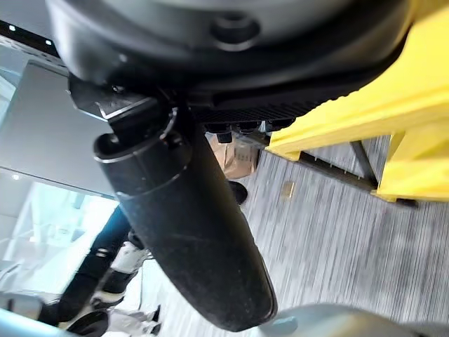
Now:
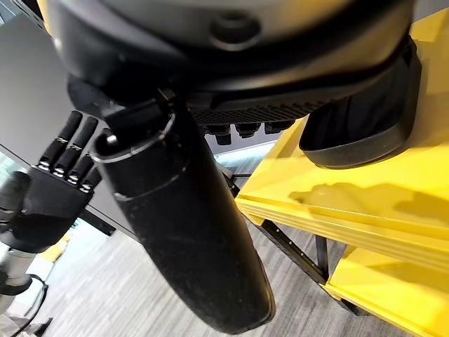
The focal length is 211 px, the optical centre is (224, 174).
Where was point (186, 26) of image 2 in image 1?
on the gripper
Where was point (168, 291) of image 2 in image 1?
hidden
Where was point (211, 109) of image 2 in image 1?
on the gripper
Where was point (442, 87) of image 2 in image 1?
out of view
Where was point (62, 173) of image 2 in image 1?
hidden
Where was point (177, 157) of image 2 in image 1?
on the gripper
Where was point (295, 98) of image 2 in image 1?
on the gripper
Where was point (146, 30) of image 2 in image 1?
on the gripper
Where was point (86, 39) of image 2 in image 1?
on the gripper
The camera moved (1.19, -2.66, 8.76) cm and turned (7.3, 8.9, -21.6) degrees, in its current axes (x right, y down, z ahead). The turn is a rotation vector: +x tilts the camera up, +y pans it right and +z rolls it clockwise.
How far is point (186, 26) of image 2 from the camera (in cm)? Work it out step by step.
Same point in image 1: it moves with the camera, so can't triangulate
Depth by eye ≈ 4.2 cm
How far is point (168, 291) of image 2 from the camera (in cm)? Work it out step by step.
Same point in image 1: hidden, so can't triangulate
Depth by eye ≈ 126.3 cm
